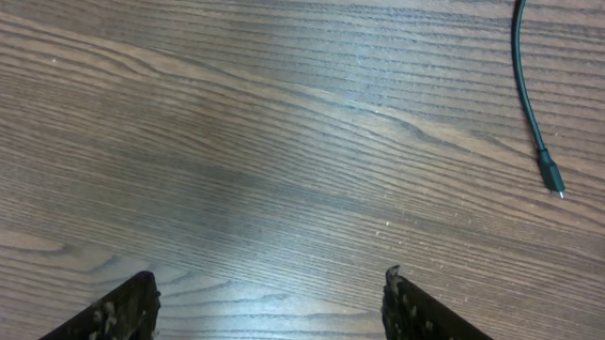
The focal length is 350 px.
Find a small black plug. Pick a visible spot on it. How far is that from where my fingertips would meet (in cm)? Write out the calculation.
Where the fingertips would meet: at (269, 291), depth ~ 9.5 cm
Small black plug: at (548, 169), depth ~ 25.9 cm
Forward = object depth - fingertip depth = 25.9 - 9.5 = 16.4 cm
Right of the fingertips ~ 20.9 cm
Down from the fingertips ~ -3.3 cm
Straight-line distance = sqrt(forward**2 + right**2 + down**2) = sqrt(16.4**2 + 20.9**2 + (-3.3)**2) = 26.8 cm
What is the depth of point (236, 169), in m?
0.26
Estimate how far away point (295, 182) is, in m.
0.27
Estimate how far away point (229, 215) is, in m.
0.27
